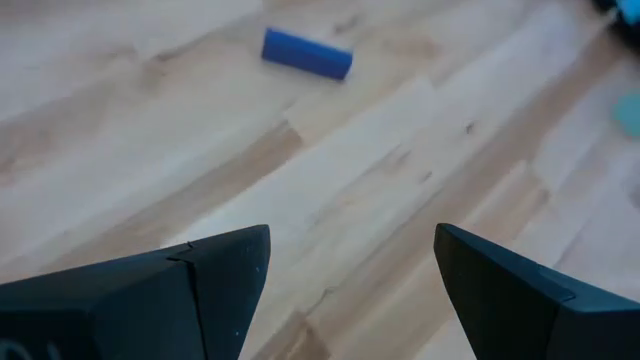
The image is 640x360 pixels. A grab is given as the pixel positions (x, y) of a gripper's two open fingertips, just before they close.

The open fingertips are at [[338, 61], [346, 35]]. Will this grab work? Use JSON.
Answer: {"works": false, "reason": "finger_hits_object"}

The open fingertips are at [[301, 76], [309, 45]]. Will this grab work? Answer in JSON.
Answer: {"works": true}

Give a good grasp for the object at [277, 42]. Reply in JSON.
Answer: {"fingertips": [[254, 47], [352, 76]]}

